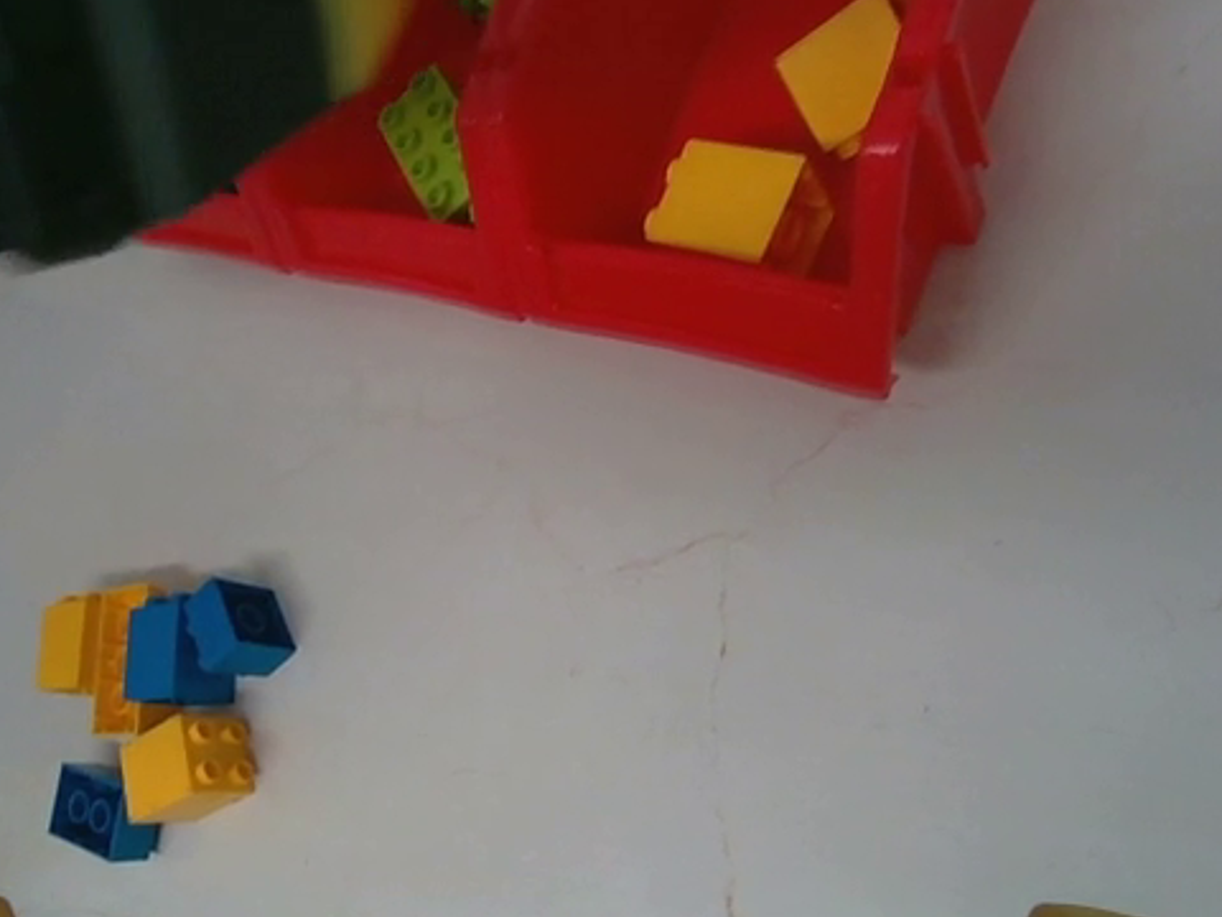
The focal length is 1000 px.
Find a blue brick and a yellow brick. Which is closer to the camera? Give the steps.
Blue brick: at (87, 813), depth ≈ 42.1 cm
Yellow brick: at (189, 767), depth ≈ 37.7 cm
Depths: 37.7 < 42.1
Closer to the camera: yellow brick
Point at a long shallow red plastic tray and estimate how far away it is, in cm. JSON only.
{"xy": [591, 80], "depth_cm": 29.5}
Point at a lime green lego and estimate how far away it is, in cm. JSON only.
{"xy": [421, 120], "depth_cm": 37.3}
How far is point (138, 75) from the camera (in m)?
0.141
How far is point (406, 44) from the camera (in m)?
0.391
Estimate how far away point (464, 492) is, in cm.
36.3
